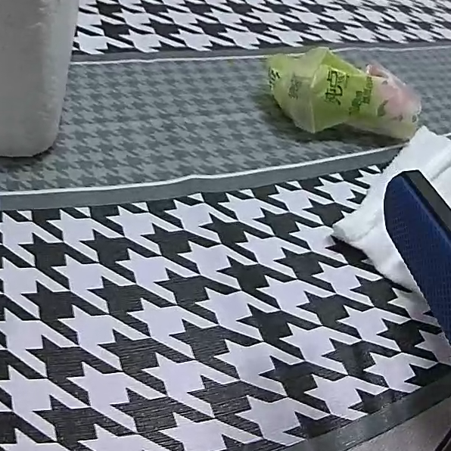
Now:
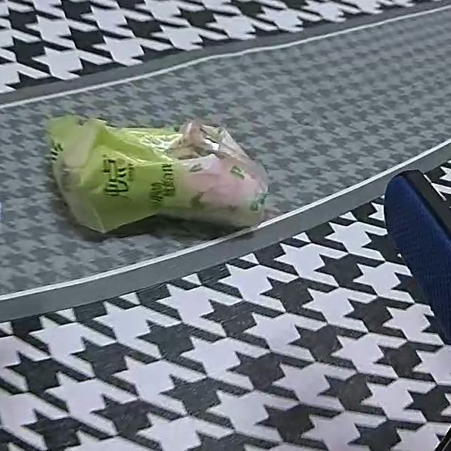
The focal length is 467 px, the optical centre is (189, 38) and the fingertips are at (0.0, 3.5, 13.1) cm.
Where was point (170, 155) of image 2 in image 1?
[368, 73]
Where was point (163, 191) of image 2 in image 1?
[362, 98]
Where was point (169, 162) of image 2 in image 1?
[367, 77]
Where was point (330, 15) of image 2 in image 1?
[424, 37]
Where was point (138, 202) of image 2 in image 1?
[342, 107]
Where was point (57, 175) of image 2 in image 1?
[282, 89]
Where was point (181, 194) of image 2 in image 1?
[373, 102]
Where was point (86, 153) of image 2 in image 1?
[314, 68]
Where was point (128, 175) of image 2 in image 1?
[343, 82]
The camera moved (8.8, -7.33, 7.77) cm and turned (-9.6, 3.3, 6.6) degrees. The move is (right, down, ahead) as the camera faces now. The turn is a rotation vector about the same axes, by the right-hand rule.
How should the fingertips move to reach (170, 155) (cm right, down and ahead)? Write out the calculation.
In image 1: (368, 73)
Lens distortion: noticeable, but triangulation still works here
Corrected for the turn = (368, 73) rotated by (9.6, -3.3, -6.6) degrees = (337, -24)
Parallax in y = -24 - 155 = -179 px
Pixels from centre = -24 - 38 = -62 px
Depth = (focal length * move down - pixels from centre * move ahead) / parallax = (467 * (-7.33) - (-62) * 7.77) / (-179) = (-3423.11 - (-481.74)) / (-179) = -2941.37 / (-179) = 16.4 cm
Right of the camera = (x - centre x) * depth / focal length = (170 - 189) * 16.4 / 467 = -0.7 cm
Down from the camera = (y - centre y) * depth / focal length = (155 - 38) * 16.4 / 467 = 4.1 cm
Offset = (right, down, depth) - fingertips = (-0.7, 4.1, 16.4) - (0.0, 3.5, 13.1) = (-0.7, 0.6, 3.3) cm
Would the fingertips close on that exact spot? no
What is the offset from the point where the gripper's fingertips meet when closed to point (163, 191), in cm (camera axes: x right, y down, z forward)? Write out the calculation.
In image 1: (362, 98)
Lens distortion: noticeable, but triangulation still works here
Corrected for the turn = (362, 98) rotated by (9.6, -3.3, -6.6) degrees = (333, 1)
Parallax in y = 1 - 191 = -190 px
Pixels from centre = 1 - 38 = -37 px
Depth = (focal length * move down - pixels from centre * move ahead) / parallax = (467 * (-7.33) - (-37) * 7.77) / (-190) = (-3423.11 - (-287.49)) / (-190) = -3135.62 / (-190) = 16.5 cm
Right of the camera: about -1.0 cm
Down from the camera: about 5.6 cm
Offset = (right, down, depth) - fingertips = (-1.0, 5.6, 16.5) - (0.0, 3.5, 13.1) = (-1.0, 2.1, 3.4) cm
Would the fingertips close on that exact spot? no
